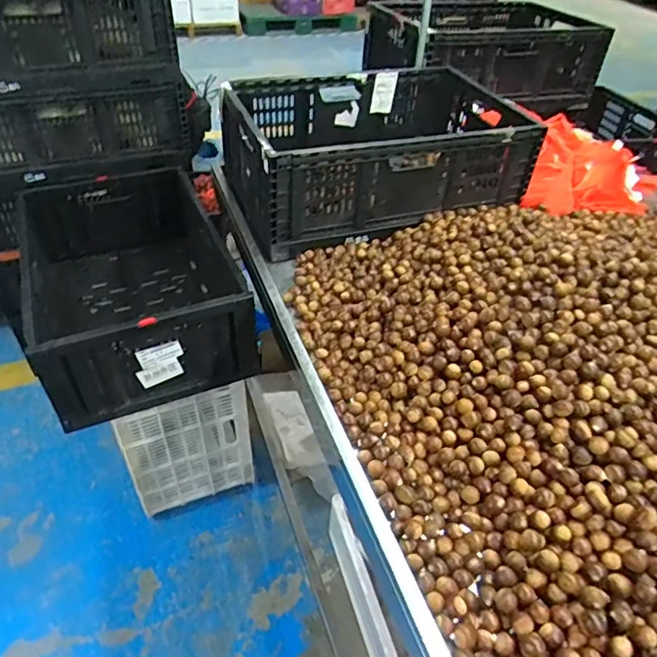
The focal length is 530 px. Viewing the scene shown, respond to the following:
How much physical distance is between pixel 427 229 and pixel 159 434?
0.80 m

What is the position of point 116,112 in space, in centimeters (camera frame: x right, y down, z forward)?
(-51.5, -52.4, 129.1)

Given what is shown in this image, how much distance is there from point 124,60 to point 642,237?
1207 millimetres

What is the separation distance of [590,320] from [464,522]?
0.36 m

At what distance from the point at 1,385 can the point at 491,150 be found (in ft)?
5.54

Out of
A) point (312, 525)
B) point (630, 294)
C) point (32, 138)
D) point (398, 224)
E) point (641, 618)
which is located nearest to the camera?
point (641, 618)

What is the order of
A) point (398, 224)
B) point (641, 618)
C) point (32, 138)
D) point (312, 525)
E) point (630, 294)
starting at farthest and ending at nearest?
1. point (312, 525)
2. point (32, 138)
3. point (398, 224)
4. point (630, 294)
5. point (641, 618)

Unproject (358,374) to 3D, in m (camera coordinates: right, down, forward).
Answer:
(0.046, 0.070, 0.815)

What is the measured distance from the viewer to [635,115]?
181.2 cm

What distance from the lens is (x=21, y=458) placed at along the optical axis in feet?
5.38

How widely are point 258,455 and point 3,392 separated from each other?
90.7 cm

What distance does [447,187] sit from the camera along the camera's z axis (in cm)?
108.5

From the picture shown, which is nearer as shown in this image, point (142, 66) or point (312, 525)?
point (142, 66)

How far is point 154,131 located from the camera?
132.5cm

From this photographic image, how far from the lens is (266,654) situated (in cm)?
129.2

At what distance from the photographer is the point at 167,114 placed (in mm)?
1298

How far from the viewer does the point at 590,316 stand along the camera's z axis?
2.566 feet

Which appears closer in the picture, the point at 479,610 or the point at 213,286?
the point at 479,610

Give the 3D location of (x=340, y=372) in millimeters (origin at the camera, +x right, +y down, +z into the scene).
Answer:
(18, 68, 817)

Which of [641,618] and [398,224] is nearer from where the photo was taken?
[641,618]

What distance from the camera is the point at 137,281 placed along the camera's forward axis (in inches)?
53.40

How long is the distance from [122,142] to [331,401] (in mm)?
957

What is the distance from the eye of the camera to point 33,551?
4.695 ft
